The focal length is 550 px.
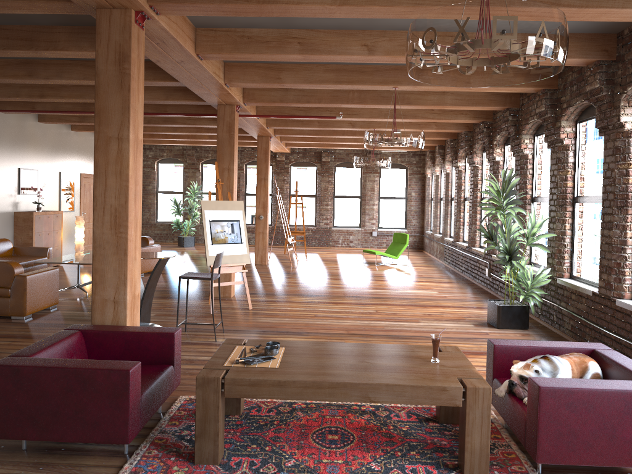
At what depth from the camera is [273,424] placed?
12.7 ft

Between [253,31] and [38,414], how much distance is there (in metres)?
4.07

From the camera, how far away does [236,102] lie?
27.8 ft

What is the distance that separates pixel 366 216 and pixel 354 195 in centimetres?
80

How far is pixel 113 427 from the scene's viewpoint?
3.22 metres

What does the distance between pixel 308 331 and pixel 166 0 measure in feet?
13.4

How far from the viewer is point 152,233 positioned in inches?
714

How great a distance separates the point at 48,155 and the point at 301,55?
8.78m

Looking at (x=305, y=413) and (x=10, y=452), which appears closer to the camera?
(x=10, y=452)

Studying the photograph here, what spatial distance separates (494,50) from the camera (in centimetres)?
248

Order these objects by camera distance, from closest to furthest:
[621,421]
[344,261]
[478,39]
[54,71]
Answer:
[478,39], [621,421], [54,71], [344,261]

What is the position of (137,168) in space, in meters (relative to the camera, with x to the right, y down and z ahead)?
(-1.46, -0.35, 4.48)

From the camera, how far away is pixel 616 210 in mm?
5605

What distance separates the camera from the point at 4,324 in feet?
21.8

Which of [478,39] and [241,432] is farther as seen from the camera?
[241,432]

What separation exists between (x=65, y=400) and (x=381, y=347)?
2.12 metres

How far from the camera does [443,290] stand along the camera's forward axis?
33.0 ft

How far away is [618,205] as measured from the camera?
5597mm

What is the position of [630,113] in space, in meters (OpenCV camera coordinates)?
(3.15, -0.98, 5.47)

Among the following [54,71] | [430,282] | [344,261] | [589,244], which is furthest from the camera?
[344,261]

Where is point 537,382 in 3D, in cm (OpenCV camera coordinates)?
(129, 99, 317)

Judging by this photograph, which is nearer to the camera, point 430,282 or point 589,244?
point 589,244

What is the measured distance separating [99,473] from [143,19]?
11.1 feet
